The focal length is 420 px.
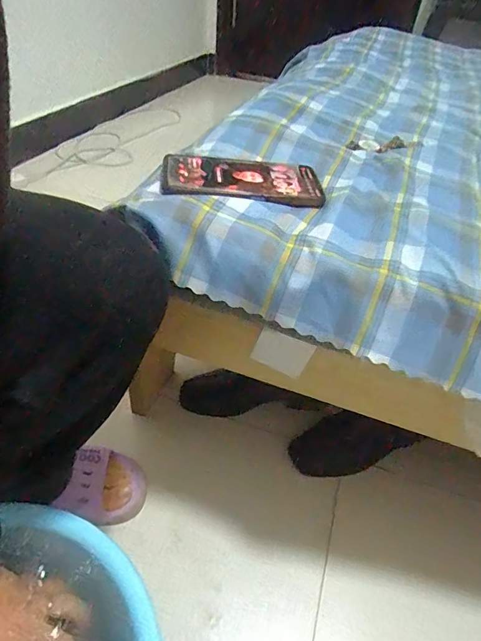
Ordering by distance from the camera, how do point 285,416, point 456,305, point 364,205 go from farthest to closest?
point 285,416
point 364,205
point 456,305

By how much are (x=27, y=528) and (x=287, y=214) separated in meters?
0.416

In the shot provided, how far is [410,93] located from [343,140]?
0.326 m

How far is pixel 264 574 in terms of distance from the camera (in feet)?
1.790

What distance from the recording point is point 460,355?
0.353 m

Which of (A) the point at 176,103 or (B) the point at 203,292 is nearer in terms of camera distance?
(B) the point at 203,292

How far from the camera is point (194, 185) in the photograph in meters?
0.418

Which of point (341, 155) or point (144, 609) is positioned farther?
point (341, 155)

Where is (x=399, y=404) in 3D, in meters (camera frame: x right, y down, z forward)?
(0.179, 0.095, 0.480)

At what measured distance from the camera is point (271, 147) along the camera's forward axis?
50.3 cm

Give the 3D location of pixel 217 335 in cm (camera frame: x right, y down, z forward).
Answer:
(-2.8, 1.8, 53.2)

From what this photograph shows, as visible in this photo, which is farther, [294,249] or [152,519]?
[152,519]

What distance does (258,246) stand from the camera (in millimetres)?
370

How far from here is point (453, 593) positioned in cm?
54.5

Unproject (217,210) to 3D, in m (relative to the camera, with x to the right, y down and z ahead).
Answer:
(-0.021, -0.100, 0.387)

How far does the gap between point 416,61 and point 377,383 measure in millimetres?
918

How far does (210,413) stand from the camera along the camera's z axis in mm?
725

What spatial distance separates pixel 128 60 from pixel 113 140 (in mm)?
318

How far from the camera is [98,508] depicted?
562 mm

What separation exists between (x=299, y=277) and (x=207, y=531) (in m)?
0.410

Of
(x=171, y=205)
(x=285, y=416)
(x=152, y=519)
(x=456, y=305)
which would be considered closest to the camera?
(x=456, y=305)

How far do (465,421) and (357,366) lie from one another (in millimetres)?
126

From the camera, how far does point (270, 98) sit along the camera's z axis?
620mm
